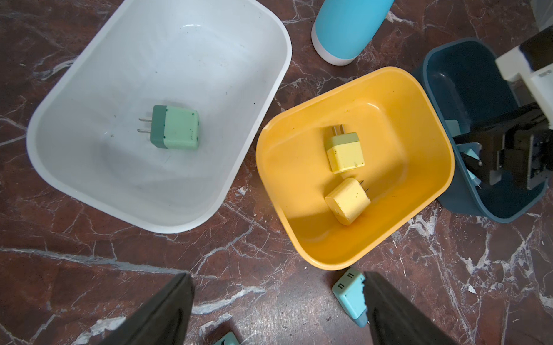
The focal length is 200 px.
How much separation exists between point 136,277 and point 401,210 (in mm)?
308

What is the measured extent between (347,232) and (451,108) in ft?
0.99

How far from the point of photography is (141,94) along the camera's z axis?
0.24 meters

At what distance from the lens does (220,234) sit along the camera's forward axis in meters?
0.24

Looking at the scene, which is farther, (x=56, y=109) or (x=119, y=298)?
(x=119, y=298)

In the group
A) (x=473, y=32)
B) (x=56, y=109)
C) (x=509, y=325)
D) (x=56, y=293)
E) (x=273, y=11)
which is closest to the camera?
(x=56, y=109)

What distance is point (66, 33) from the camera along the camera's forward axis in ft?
0.75

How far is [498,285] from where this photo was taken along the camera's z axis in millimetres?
326

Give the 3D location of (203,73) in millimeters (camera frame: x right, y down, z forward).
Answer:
(-95, -122, 258)

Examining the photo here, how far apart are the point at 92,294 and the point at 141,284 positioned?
4.4 centimetres

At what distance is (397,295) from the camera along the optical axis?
0.246 ft

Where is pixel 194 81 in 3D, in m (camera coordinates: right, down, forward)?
(-0.105, -0.110, 0.253)

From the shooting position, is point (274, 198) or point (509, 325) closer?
point (274, 198)

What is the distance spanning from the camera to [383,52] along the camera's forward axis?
1.115 ft

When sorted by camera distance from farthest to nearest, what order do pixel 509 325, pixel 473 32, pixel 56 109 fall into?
pixel 473 32, pixel 509 325, pixel 56 109

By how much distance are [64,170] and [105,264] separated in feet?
0.33

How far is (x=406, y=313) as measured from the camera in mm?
67

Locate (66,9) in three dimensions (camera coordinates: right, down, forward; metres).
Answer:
(-0.248, -0.180, 0.233)

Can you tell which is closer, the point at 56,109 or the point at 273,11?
the point at 56,109

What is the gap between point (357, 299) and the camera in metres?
0.24

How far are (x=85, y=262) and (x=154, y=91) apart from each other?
7.44 inches

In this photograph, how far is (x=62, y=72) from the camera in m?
0.22

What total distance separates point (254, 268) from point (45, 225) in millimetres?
219
